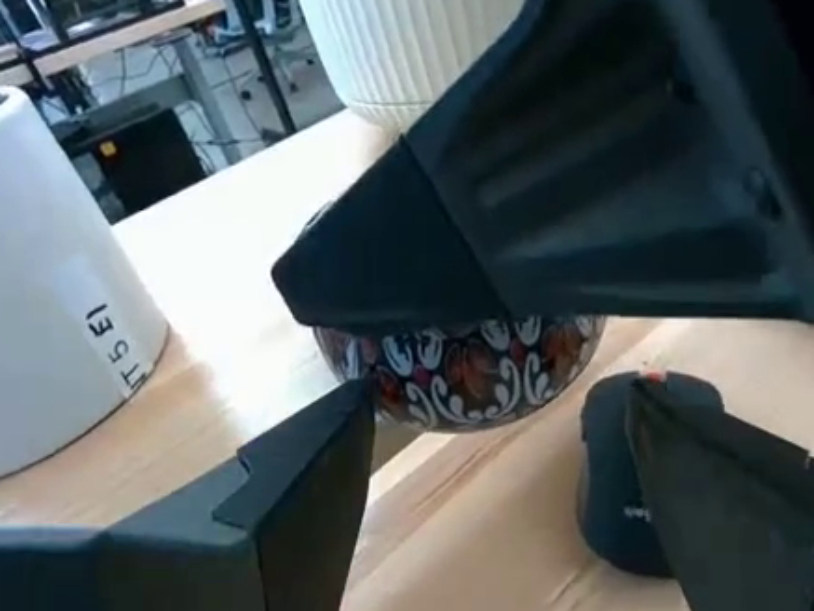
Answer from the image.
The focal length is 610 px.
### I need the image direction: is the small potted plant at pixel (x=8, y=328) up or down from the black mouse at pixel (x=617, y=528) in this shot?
up

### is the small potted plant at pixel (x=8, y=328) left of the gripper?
yep

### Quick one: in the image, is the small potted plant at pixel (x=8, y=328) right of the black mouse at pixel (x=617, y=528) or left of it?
left

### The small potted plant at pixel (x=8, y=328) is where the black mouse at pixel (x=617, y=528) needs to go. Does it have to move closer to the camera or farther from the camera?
closer

